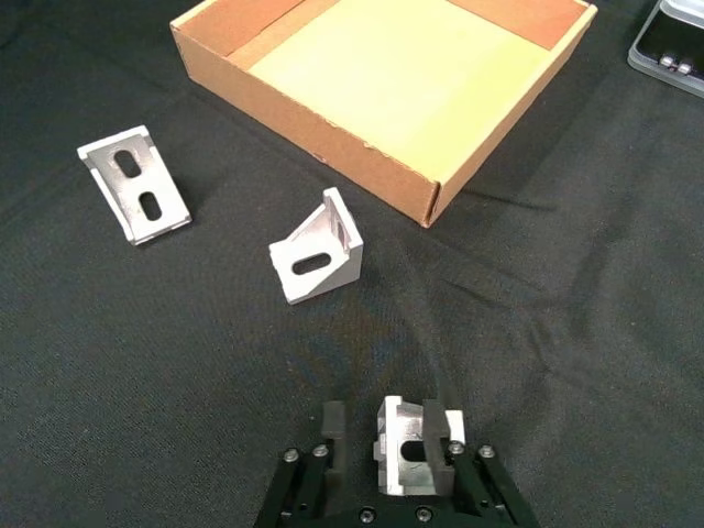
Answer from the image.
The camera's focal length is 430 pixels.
[request] closest to cam between the spot at pixel <196, 475> and the spot at pixel <575, 285>?
Options: the spot at pixel <196, 475> | the spot at pixel <575, 285>
[reply] the spot at pixel <196, 475>
[request] What's the distance to the spot at pixel <677, 40> from the camera position?
Options: 55 cm | 30 cm | 100 cm | 182 cm
[reply] 30 cm
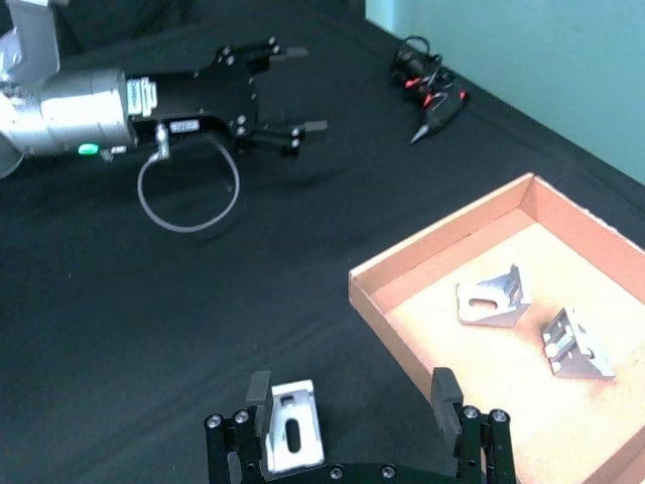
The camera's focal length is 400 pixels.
[request] closest to cam between the spot at pixel <243, 250> and the spot at pixel <582, 428>?
Options: the spot at pixel <243, 250> | the spot at pixel <582, 428>
[reply] the spot at pixel <582, 428>
[request] What's the distance to the spot at pixel <36, 442> from the camera position?
Options: 44 cm | 27 cm | 73 cm
[reply] 27 cm
